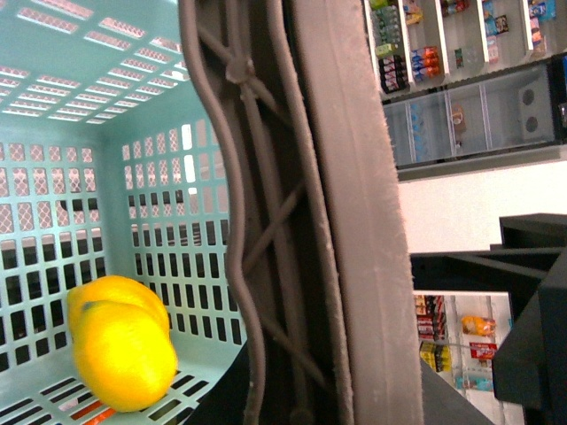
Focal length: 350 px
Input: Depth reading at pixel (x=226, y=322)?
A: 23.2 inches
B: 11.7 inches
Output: B
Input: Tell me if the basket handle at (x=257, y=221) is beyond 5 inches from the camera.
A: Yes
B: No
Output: B
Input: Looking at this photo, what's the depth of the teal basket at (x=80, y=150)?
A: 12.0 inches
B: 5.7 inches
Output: A
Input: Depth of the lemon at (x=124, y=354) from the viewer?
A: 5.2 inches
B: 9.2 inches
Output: B
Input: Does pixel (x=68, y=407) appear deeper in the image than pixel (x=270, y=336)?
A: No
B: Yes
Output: B
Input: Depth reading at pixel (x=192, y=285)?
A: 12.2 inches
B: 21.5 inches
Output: A
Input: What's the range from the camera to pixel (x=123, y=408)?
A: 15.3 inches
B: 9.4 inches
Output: B
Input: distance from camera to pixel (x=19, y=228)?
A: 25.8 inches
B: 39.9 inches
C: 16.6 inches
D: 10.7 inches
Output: D
